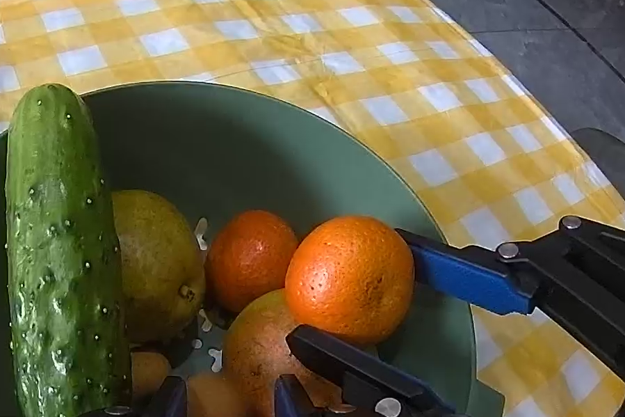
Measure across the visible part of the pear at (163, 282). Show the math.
Real size: about 5.8 cm
Opposite edges: (154, 194), (170, 340)
Apparent size = sqrt((170 - 154)^2 + (340 - 194)^2) = 147 px
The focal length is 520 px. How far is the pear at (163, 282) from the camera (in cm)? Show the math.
Distance = focal length * real size / apparent size = 520 * 5.8 / 147 = 20.5 cm
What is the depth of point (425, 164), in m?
0.329
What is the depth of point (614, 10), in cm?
201.3
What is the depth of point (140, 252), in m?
0.186
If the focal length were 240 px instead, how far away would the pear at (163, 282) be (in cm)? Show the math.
Distance = focal length * real size / apparent size = 240 * 5.8 / 147 = 9.5 cm
